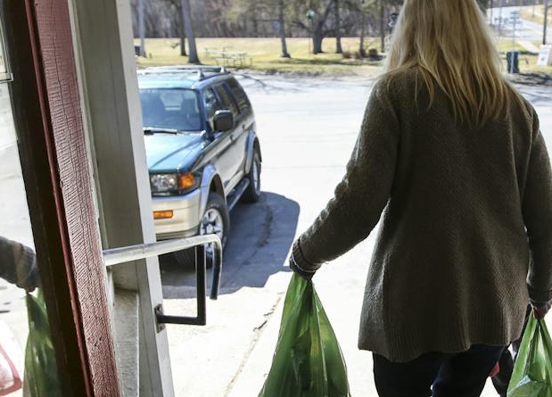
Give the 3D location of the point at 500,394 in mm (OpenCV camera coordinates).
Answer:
(1089, 950, 3328)

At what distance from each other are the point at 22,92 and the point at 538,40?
26.3 m

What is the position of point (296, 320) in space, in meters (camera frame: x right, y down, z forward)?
(0.07, 0.38, 2.23)

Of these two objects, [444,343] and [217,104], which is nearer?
[444,343]

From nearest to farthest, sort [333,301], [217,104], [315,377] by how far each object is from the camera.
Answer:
[315,377] < [333,301] < [217,104]

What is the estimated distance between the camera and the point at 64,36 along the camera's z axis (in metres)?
1.41

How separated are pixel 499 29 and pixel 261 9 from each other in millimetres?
8468

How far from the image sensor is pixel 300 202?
8621mm

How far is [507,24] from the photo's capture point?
80.8 ft

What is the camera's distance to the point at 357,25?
2520 cm

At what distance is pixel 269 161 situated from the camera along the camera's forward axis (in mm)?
11012

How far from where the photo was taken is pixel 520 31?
83.9 feet

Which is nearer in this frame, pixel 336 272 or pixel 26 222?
pixel 26 222

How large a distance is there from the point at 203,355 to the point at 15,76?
3.27 meters

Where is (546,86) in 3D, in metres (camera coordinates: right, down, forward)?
(7.52, -3.10, 19.72)

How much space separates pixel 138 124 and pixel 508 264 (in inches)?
67.0

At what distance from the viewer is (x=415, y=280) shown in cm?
192

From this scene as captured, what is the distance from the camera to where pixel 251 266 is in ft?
20.9

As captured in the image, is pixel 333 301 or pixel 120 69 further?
pixel 333 301

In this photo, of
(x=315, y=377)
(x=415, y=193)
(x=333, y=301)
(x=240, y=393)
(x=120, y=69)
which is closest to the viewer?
(x=415, y=193)

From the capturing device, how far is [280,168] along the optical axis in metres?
10.5

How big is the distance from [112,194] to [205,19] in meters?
25.7

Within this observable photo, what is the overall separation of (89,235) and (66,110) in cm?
24
